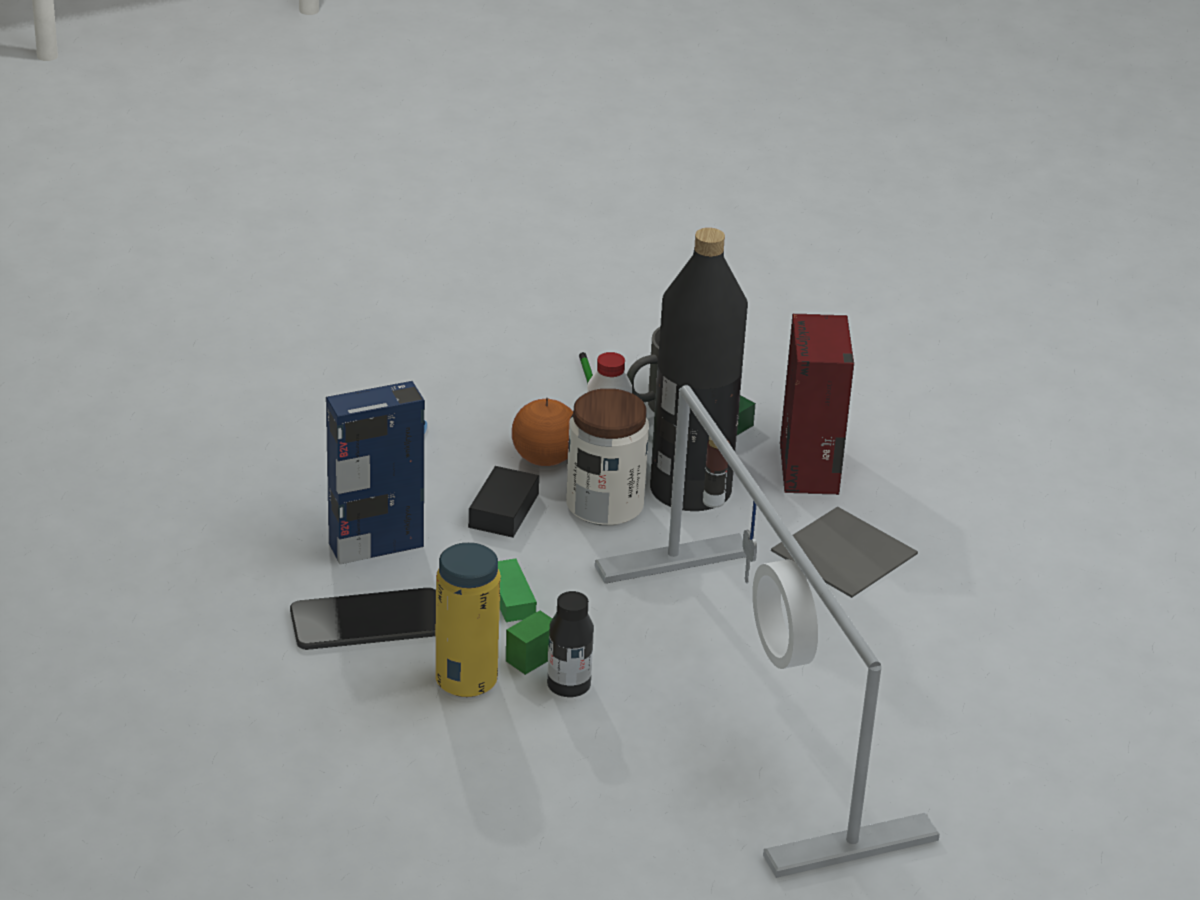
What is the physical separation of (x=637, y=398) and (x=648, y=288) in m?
0.45

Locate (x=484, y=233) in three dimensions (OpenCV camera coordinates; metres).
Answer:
(-0.142, -0.266, 3.260)

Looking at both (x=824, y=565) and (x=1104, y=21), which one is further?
(x=1104, y=21)

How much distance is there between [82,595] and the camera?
264.2 cm

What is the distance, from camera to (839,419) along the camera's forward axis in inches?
109.50

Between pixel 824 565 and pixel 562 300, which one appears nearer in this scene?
pixel 824 565

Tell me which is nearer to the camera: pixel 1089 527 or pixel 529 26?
pixel 1089 527

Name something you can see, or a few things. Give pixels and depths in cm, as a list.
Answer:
- box (503, 501): 275.8 cm
- battery (715, 477): 256.5 cm

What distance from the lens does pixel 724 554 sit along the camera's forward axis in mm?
2725

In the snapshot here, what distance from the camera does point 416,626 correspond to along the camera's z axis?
261.1cm

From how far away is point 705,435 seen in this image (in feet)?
9.01

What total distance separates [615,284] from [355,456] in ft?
2.08

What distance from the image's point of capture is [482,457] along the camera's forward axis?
2.87 metres

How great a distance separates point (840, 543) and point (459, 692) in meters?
0.47

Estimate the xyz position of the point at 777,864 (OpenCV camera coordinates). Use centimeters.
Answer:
(15.7, 36.7, 235.1)

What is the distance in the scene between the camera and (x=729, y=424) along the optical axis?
2756mm

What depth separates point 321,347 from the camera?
3.03 m

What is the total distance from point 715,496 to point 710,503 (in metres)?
0.01
